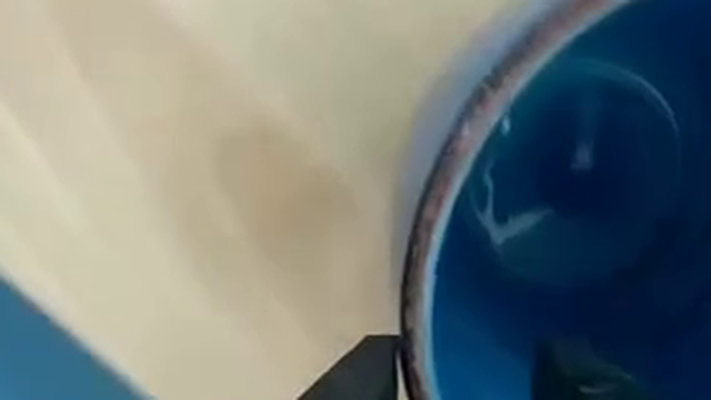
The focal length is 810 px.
The surface at (33, 133) sits 0.187 m from the camera.
Depth comparison of the surface at (627, 256) and the surface at (356, 358): the farther is the surface at (627, 256).
Looking through the camera, the surface at (592, 141) is about 0.183 m away.
From where the picture was taken, the surface at (366, 171) is about 0.189 m away.
The camera is separated from the surface at (73, 71) by 0.184 m.
